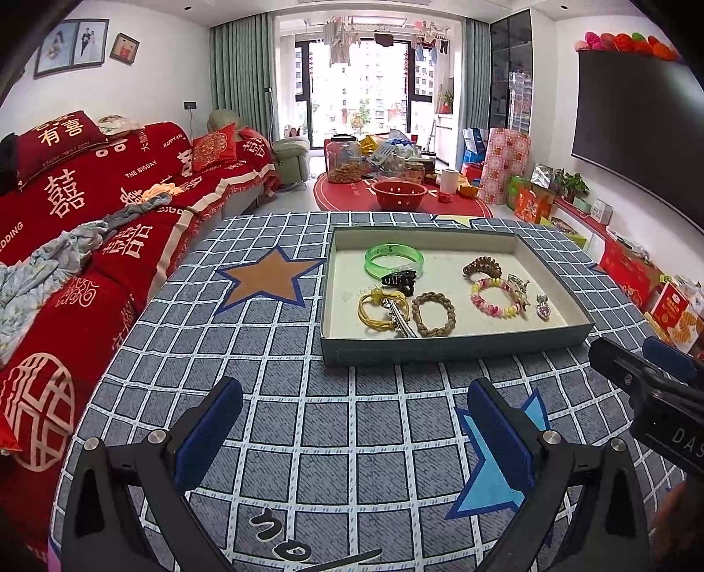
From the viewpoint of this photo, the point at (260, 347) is 24.5 cm away.
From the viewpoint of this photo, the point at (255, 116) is 258.0 cm away.
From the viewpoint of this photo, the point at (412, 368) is 22.7 cm away.
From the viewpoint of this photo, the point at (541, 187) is 188.3 cm away.
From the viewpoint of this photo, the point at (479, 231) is 37.3 cm away.
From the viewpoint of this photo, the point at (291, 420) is 18.8 cm away.
